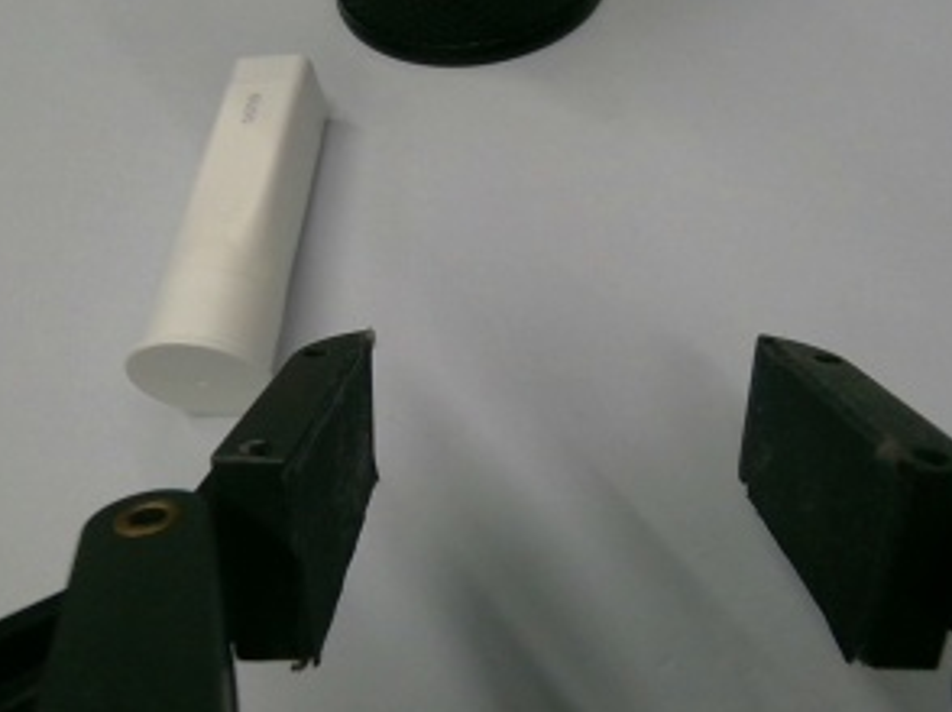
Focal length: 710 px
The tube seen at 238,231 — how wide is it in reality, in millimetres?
23 mm
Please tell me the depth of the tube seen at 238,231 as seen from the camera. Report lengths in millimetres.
141 mm
